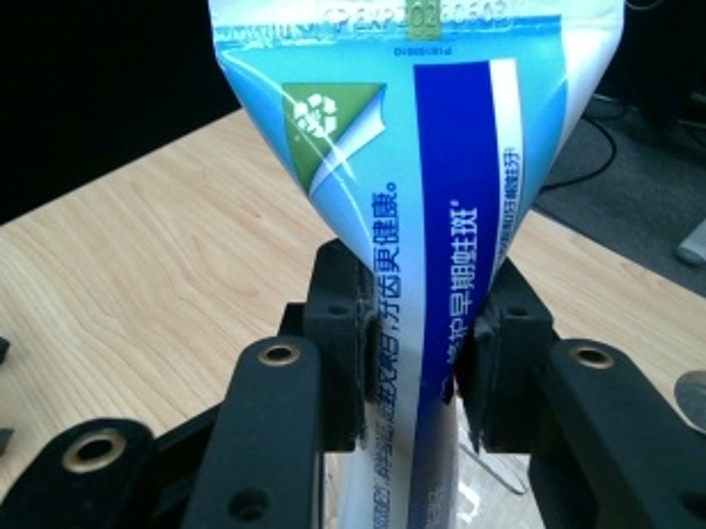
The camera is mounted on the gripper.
Which is the far one, pixel (610, 218) or pixel (310, 411)?
1) pixel (310, 411)
2) pixel (610, 218)
-> 2)
How far off is pixel (656, 264) from whoever took this picture?
1) 46.9 in
2) 67.0 in
3) 95.9 in
4) 32.8 in
-> 1)
From the camera's point of view, which is nearer: pixel (147, 349) or pixel (179, 484)?
1) pixel (179, 484)
2) pixel (147, 349)
-> 1)
